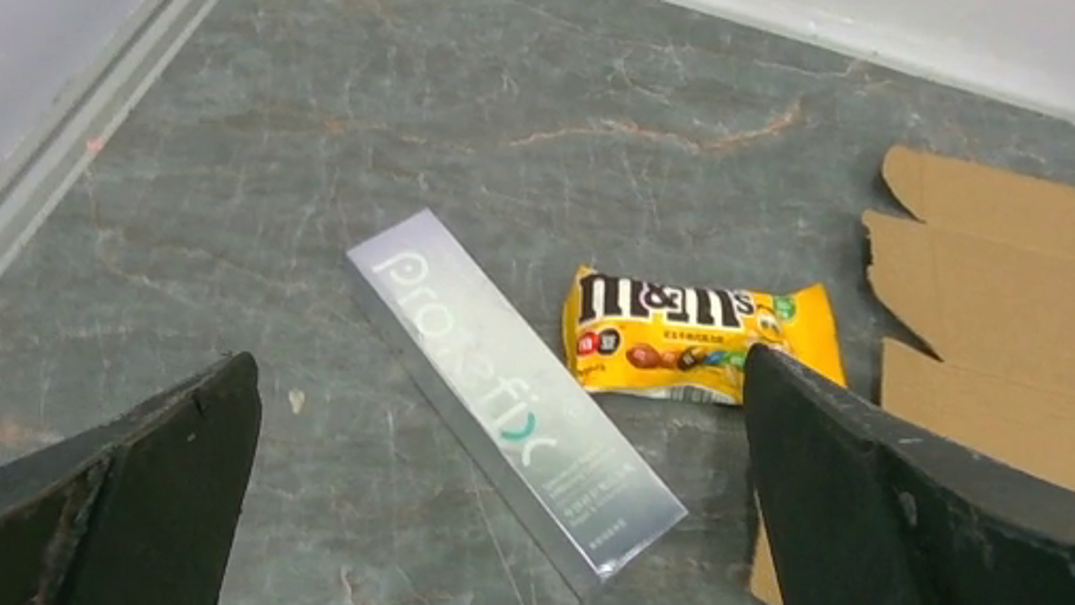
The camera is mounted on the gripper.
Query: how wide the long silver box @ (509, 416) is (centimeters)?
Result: 5.3 centimeters
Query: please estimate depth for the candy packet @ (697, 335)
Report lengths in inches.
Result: 14.0 inches
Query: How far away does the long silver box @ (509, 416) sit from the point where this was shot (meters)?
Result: 0.322 meters
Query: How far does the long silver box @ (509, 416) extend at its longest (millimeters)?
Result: 167 millimeters
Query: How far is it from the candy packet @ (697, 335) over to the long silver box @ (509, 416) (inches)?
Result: 3.6 inches
